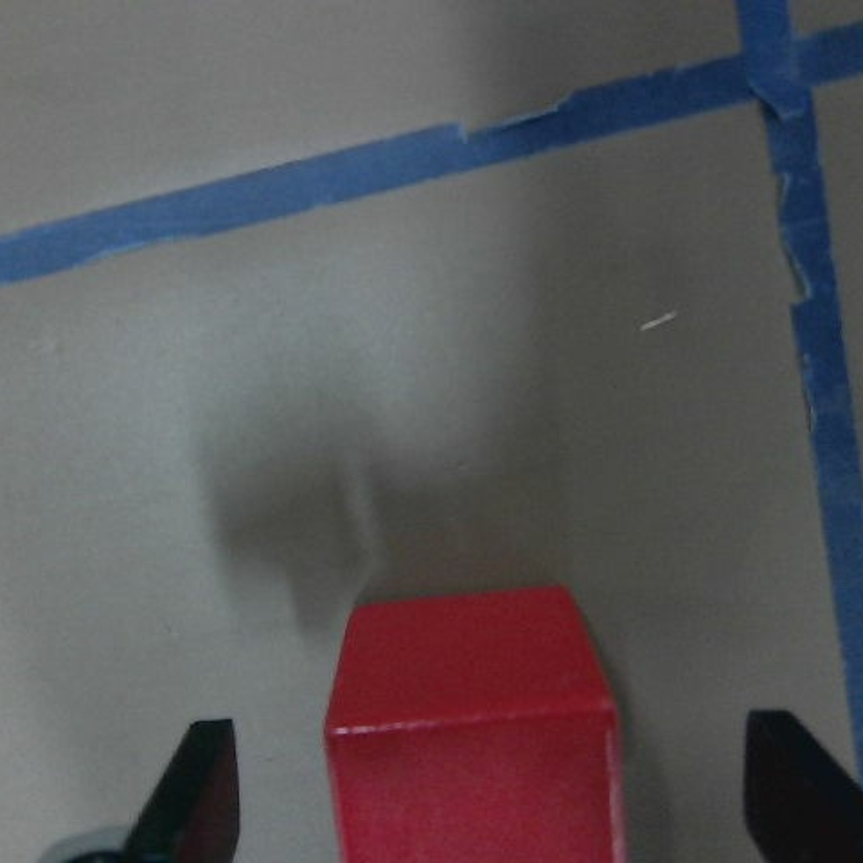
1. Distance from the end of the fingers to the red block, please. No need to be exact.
2 cm
